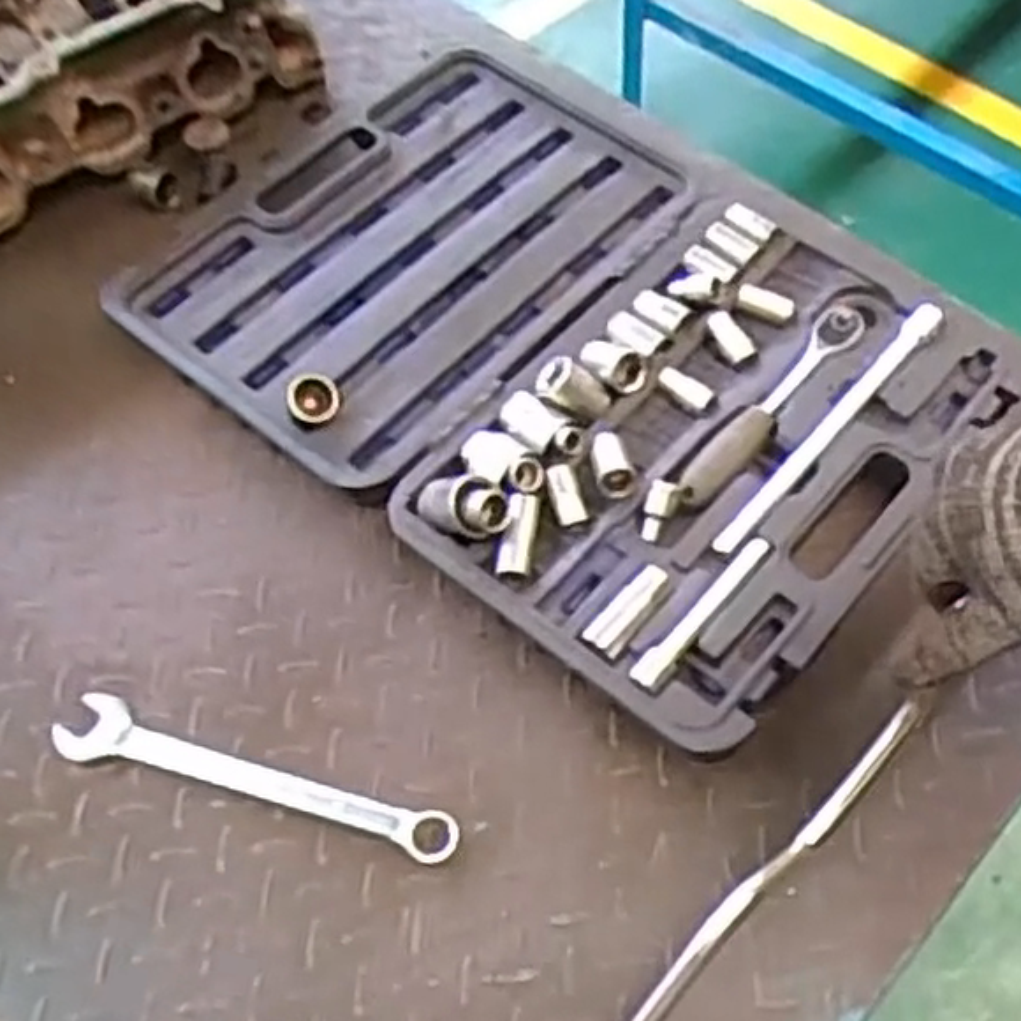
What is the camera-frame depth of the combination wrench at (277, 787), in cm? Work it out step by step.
Opposite edges: (56, 723), (458, 841)
True size parallel to the image plane ~ 24.3 cm
Size in the image = sqrt((458 - 56)**2 + (841 - 723)**2) = 419 px
Focal length ~ 1210 px
Depth = focal length * true size / size in the image = 1210 * 24.3 / 419 = 70.2 cm
